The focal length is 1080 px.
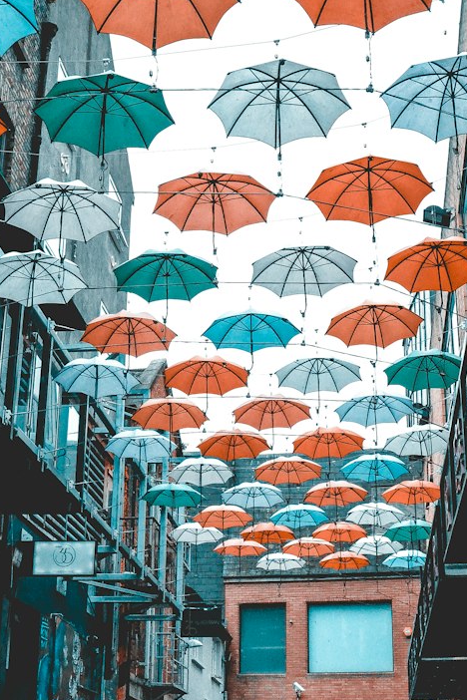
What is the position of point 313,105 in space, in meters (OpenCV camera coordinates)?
(0.90, -2.75, 12.21)

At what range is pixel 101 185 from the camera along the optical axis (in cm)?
2660

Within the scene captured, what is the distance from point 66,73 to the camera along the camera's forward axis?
24395 mm

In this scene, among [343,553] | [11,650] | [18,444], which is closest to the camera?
[18,444]

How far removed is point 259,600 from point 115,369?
91.7ft

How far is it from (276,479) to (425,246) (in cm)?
933

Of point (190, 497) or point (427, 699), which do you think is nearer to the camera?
point (190, 497)

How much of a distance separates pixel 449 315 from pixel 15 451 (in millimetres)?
15636

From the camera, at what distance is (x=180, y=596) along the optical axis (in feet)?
107

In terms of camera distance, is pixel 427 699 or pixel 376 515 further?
pixel 427 699

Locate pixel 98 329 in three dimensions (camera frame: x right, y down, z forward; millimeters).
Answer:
(-2110, -319, 16842)

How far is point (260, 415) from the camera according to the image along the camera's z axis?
2072 centimetres

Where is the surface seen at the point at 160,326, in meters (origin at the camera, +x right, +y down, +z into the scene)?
(-1.12, -0.36, 16.54)

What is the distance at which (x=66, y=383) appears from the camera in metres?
17.9

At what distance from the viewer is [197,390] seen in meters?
18.1

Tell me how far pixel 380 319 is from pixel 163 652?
59.4 feet

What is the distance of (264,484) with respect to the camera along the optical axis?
27575 mm

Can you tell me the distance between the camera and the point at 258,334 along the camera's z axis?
58.7 feet

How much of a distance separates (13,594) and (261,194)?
342 inches

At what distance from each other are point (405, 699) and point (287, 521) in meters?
19.5

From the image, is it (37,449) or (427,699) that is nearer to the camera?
(37,449)

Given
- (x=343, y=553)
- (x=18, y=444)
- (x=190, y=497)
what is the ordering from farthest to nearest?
1. (x=343, y=553)
2. (x=190, y=497)
3. (x=18, y=444)

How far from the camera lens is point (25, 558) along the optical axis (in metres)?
18.7
